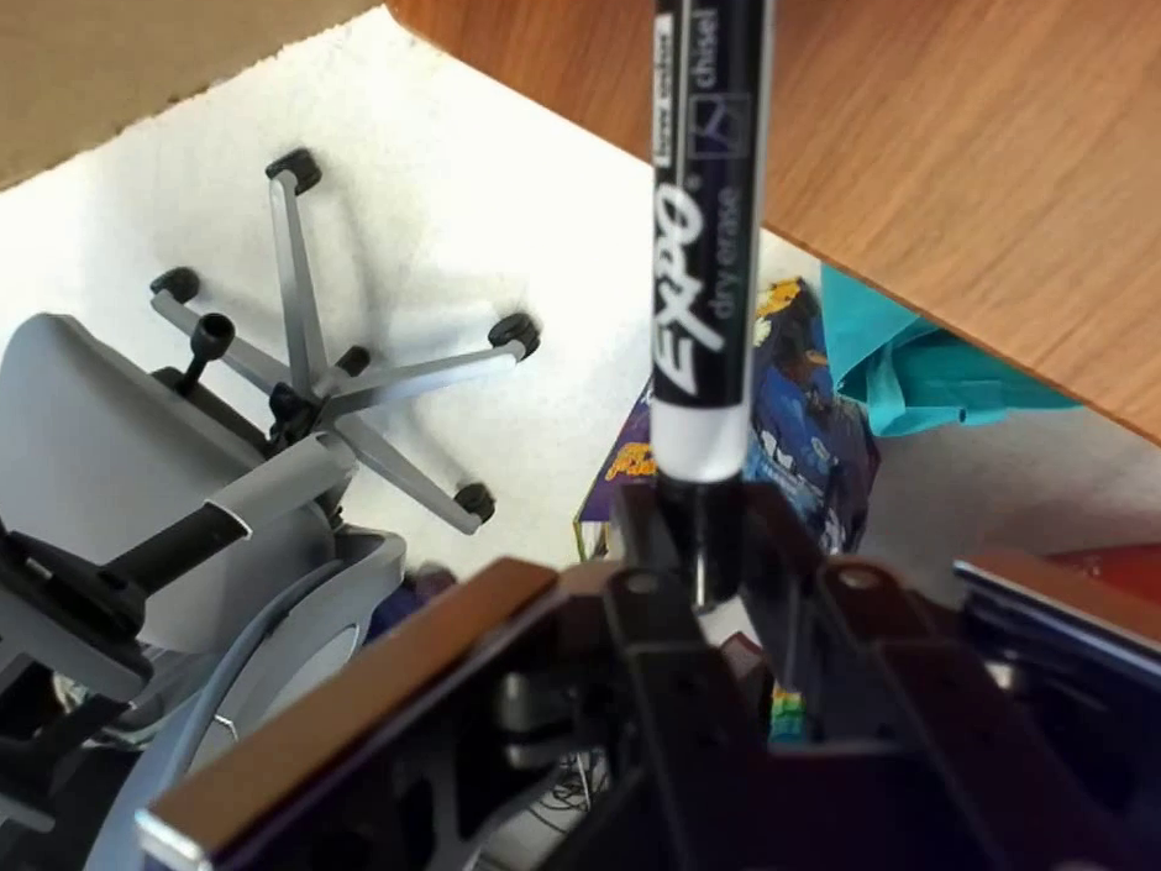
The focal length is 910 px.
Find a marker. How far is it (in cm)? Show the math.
Pixel: (694, 164)
Edges: (653, 292), (754, 296)
Size in the image = sqrt((754 - 653)**2 + (296 - 292)**2) = 101 px
Physical size ~ 1.6 cm
Distance from the camera = focal length * physical size / size in the image = 910 * 1.6 / 101 = 14.4 cm
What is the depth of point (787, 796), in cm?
8.2
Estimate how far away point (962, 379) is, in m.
0.809
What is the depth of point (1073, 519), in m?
1.153
